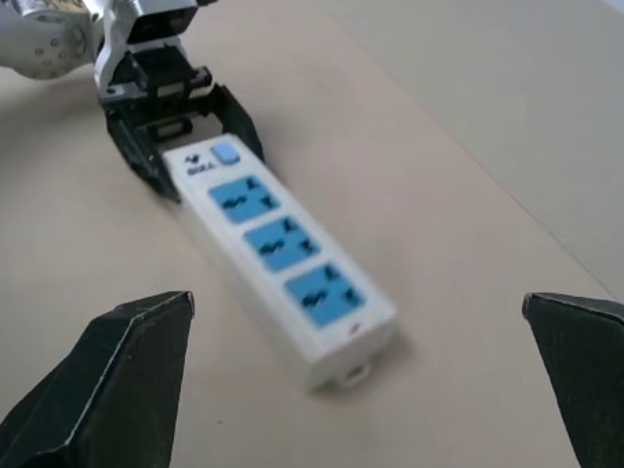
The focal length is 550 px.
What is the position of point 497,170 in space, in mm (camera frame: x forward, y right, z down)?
(457, 155, -53)

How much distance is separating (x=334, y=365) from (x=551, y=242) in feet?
0.702

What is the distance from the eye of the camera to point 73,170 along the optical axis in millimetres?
390

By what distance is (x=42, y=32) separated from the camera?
367 mm

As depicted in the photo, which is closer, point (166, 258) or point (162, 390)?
point (162, 390)

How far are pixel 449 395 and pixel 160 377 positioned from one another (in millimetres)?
248

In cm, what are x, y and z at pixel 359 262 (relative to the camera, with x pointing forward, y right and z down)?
(36.2, 3.2, 1.9)

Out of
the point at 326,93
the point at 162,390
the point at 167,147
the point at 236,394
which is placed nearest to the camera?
the point at 162,390

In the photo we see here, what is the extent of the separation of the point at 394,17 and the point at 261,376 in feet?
1.577

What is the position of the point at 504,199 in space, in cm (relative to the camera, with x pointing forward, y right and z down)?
(43.2, 15.2, -2.7)

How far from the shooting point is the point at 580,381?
0.276 ft

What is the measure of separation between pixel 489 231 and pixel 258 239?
18.5 cm

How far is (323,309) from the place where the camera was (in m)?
0.286

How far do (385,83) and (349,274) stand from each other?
282 millimetres

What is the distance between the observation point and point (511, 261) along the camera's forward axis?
383 millimetres

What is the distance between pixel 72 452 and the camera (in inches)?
2.26

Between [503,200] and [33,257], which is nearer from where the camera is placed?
[33,257]

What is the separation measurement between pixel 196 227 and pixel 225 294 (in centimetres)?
4.6

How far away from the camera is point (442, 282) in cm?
36.1

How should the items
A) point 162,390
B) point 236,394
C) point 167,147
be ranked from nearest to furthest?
point 162,390, point 236,394, point 167,147

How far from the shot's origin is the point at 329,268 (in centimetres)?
30.6

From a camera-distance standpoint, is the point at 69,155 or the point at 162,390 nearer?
the point at 162,390

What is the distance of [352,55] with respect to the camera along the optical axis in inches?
21.83
